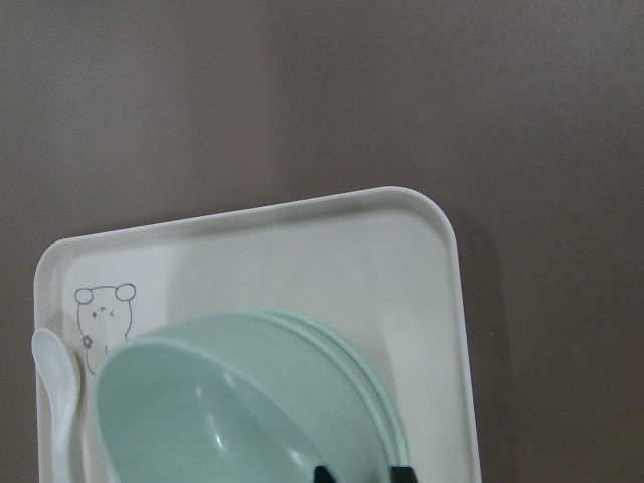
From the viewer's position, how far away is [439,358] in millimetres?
234

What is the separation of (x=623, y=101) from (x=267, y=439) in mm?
223

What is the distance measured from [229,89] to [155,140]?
67 mm

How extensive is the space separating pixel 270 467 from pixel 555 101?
21.7 cm

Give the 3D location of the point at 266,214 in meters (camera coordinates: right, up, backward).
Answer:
(-0.034, 0.015, -0.275)

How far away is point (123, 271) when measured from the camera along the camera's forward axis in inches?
12.77

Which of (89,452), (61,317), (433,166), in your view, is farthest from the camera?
(61,317)

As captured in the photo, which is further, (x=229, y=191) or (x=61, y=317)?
(x=61, y=317)

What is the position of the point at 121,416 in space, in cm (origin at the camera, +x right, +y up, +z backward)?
(-9.0, -7.9, -20.7)

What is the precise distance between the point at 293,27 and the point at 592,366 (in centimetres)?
24.2

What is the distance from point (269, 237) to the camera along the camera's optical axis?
278 mm

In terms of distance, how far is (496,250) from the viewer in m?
0.227

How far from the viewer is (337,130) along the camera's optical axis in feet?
0.870

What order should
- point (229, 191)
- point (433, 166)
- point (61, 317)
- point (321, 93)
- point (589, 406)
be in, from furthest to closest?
point (61, 317) > point (229, 191) > point (321, 93) > point (433, 166) > point (589, 406)

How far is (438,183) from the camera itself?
0.240 metres

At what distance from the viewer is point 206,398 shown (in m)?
0.212

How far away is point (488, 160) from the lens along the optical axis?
9.10 inches

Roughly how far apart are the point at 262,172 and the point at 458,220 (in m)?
0.120

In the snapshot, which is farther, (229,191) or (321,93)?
(229,191)

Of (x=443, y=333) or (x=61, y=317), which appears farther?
(x=61, y=317)

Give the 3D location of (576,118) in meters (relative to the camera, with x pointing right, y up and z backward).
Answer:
(0.118, 0.057, -0.217)

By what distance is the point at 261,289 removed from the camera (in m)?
0.279

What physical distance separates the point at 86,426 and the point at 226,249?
0.553 feet
